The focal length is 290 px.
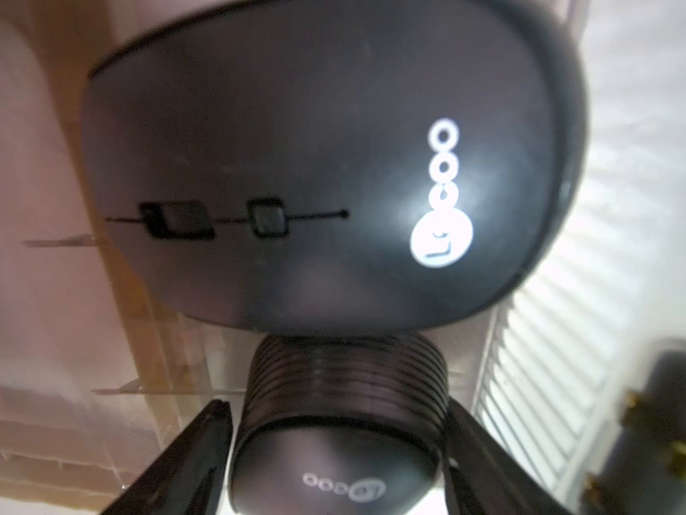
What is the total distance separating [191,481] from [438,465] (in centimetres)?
6.5

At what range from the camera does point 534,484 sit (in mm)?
64

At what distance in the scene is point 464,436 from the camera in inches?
3.12

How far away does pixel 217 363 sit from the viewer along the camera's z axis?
0.357 feet

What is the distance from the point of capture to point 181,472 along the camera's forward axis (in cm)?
6.7

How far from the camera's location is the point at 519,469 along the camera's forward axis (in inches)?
2.66

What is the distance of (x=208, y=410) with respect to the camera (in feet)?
0.28

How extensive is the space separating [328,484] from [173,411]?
0.08 metres

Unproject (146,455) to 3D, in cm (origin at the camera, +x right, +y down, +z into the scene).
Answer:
(-9.4, 8.8, 13.4)

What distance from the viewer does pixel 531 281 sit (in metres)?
0.09

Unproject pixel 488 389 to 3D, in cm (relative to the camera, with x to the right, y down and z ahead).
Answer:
(5.2, 4.4, 10.7)

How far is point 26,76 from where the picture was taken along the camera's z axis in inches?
2.98

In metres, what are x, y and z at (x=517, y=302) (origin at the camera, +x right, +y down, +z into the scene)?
(0.055, 0.013, 0.093)

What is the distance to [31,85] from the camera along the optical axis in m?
0.08
